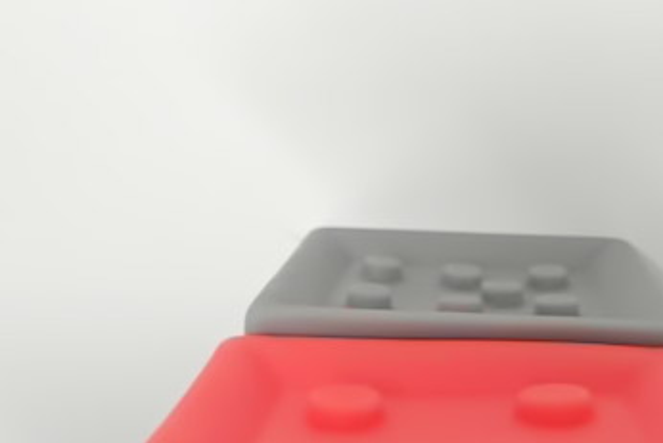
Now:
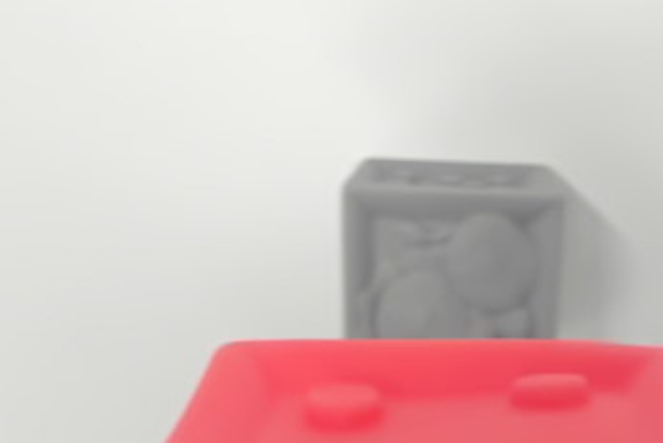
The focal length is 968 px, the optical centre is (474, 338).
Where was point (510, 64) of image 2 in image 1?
[565, 66]
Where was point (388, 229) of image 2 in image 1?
hidden
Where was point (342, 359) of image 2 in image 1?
moved
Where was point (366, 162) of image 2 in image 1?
[315, 236]
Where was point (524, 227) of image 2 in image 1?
hidden
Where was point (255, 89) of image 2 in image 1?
[122, 108]
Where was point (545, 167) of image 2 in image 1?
[622, 243]
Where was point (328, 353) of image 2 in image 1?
moved
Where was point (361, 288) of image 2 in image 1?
out of view
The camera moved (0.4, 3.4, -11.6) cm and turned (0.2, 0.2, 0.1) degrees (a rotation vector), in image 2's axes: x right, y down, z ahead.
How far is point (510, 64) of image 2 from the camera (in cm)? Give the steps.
Same point in image 1: (565, 66)
Lens distortion: small
Without the rotation = (565, 66) rotated by (-0.2, -0.2, -0.1) degrees = (561, 70)
Shift in x = 561 - 510 = 51 px
Pixels from centre = 561 - 474 = 87 px
Depth = (focal length * move right - pixels from centre * move ahead) / shift = (968 * 0.4 - 87 * (-11.6)) / 51 = (387.2 - (-1009.2)) / 51 = 1396.4 / 51 = 27.4 cm
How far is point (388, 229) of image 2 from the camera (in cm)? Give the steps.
Same point in image 1: hidden, so can't triangulate
Depth by eye ≈ 23.5 cm
